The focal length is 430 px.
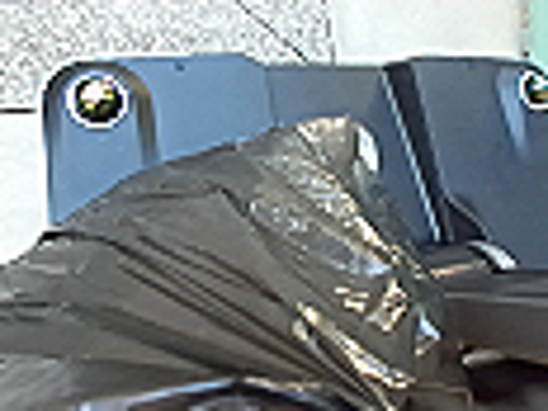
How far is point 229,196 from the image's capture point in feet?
0.56

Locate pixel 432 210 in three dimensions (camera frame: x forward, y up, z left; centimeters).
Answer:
(51.1, -0.6, -19.2)

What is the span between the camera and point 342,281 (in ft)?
0.48

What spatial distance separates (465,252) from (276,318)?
33.4 centimetres

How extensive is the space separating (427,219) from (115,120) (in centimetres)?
36.3

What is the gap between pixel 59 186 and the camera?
1.297 ft

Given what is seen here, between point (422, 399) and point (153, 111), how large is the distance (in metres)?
0.37

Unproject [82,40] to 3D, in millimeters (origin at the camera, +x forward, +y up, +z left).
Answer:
(698, 264, 304)

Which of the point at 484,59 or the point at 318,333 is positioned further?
the point at 484,59

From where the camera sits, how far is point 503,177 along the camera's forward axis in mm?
529

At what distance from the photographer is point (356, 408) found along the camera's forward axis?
12.5 cm

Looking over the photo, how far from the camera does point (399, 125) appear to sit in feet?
1.78

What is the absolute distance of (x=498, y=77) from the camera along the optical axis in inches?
21.90

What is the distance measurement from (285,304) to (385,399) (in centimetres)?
4.1

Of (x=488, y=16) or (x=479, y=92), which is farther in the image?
(x=488, y=16)

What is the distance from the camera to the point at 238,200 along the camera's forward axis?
0.17 m

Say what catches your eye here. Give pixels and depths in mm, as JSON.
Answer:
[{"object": "black trash bag", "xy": [191, 257], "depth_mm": 150}]

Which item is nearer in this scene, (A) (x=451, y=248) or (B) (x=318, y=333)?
(B) (x=318, y=333)
